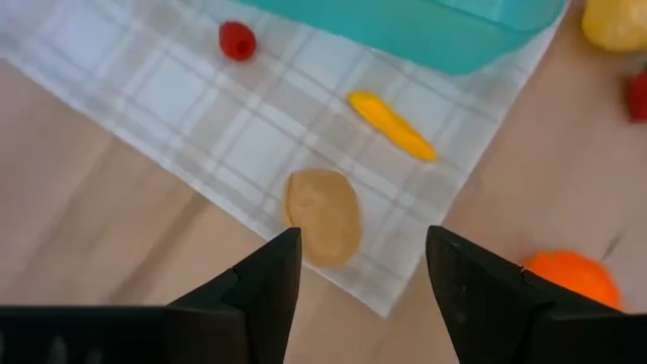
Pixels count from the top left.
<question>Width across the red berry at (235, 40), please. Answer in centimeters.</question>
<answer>2.3 centimetres.</answer>
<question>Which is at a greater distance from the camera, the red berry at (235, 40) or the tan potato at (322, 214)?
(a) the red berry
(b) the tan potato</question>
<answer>(a)</answer>
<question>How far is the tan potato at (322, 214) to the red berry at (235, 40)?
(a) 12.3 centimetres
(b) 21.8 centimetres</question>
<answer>(a)</answer>
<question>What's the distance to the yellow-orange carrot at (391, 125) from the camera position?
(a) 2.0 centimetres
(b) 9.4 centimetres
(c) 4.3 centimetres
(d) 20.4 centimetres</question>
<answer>(d)</answer>
